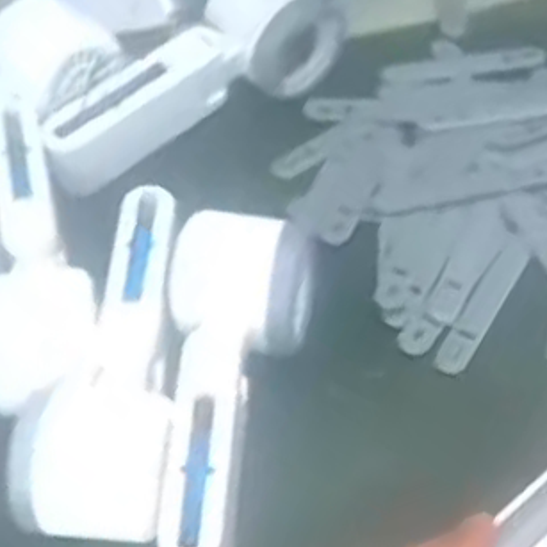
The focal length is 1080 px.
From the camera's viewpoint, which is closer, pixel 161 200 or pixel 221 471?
pixel 221 471

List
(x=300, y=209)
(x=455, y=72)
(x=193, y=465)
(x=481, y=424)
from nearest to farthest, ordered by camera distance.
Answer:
(x=193, y=465) < (x=481, y=424) < (x=300, y=209) < (x=455, y=72)

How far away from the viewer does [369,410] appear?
1.539ft

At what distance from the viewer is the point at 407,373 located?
0.478m

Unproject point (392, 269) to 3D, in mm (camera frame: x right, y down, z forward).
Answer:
(56, -2, 504)

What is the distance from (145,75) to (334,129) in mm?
100

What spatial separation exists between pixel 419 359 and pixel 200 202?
14.0 cm

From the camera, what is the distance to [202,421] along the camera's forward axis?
0.427 metres

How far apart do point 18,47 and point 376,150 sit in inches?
7.13

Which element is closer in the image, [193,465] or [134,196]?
[193,465]

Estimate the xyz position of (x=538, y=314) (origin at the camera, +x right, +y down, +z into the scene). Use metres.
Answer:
(0.122, 0.018, 0.492)

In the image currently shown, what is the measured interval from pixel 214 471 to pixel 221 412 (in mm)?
27

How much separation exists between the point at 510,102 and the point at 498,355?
158 mm

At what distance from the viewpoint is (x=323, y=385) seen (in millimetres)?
473

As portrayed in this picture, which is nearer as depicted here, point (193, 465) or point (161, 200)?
point (193, 465)

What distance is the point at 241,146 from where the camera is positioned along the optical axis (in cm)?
56.1

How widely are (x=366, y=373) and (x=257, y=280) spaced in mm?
63

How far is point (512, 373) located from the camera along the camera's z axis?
476mm

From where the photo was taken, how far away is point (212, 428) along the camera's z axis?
425 millimetres

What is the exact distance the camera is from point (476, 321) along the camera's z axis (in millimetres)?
492

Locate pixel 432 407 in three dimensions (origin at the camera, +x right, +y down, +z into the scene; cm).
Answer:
(7.0, 5.9, 47.2)

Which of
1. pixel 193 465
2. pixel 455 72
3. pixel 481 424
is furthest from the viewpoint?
pixel 455 72

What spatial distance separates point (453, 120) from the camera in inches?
22.55
